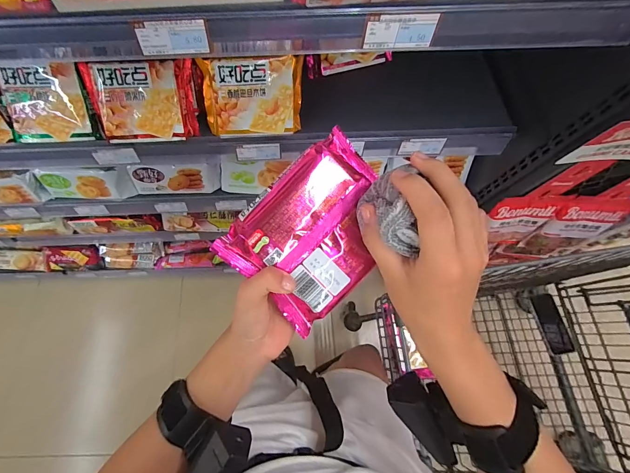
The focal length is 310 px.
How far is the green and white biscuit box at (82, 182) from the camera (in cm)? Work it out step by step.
Endpoints: (35, 176), (118, 176)
True size ≈ 18.5 cm
Size in the image = 118 - 35 = 83 px
Distance from the camera = focal length · true size / size in the image = 310 · 18.5 / 83 = 69.1 cm
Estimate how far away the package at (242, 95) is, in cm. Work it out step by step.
Endpoints: (202, 94), (301, 94)
True size ≈ 15.3 cm
Size in the image = 301 - 202 = 99 px
Distance from the camera = focal length · true size / size in the image = 310 · 15.3 / 99 = 47.9 cm
